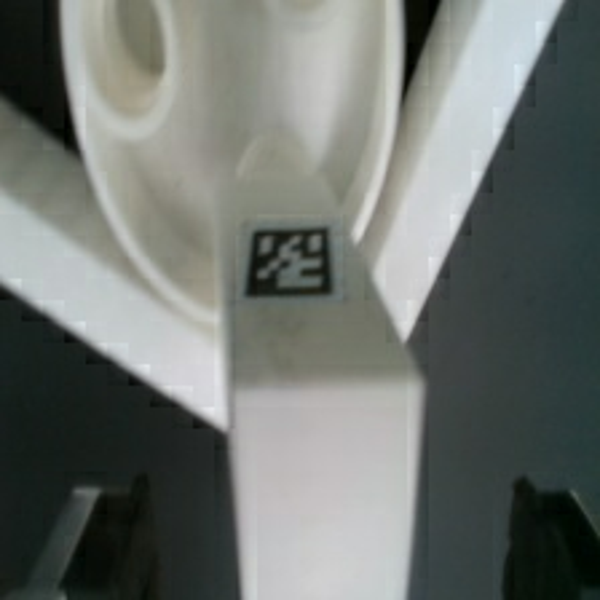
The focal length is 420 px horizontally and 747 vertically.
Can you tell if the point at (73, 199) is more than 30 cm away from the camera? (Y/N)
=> N
